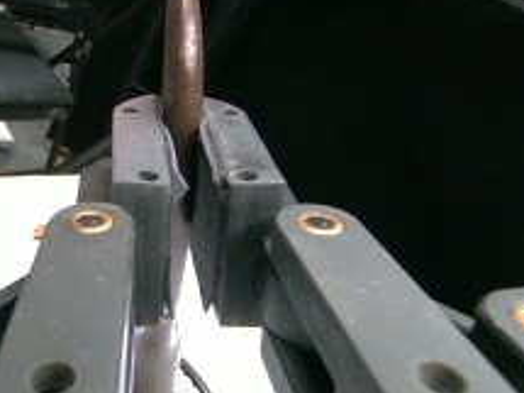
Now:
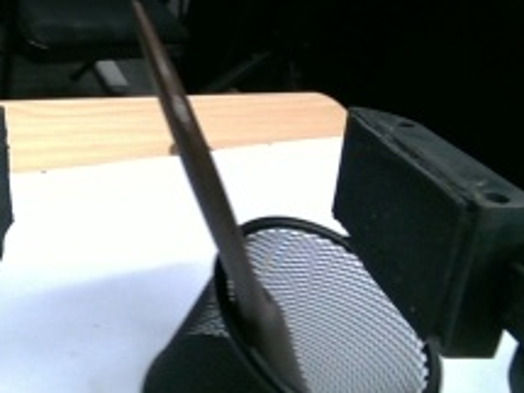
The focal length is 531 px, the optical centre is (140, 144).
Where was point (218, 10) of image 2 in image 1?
[106, 75]
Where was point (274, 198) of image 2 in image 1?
hidden
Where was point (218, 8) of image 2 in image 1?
[106, 73]
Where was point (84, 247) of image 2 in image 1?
out of view
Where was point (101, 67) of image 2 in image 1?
out of view
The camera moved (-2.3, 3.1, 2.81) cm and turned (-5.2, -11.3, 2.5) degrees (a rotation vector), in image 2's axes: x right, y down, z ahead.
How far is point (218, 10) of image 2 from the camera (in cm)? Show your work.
Same point in image 1: (106, 75)
Lens distortion: small
Without the rotation = (106, 75) rotated by (5.2, 11.3, -2.5) degrees = (207, 24)
Disparity in y = 24 - 10 = 14 px
Pixels from centre = 24 - 144 = -120 px
Depth = (focal length * move down - pixels from centre * move ahead) / disparity = (531 * 3.1 - (-120) * 2.81) / 14 = (1646.1 - (-337.2)) / 14 = 1983.3 / 14 = 141.7 cm
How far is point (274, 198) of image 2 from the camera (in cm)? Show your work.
Same point in image 1: hidden, so can't triangulate
Depth: about 39.9 cm
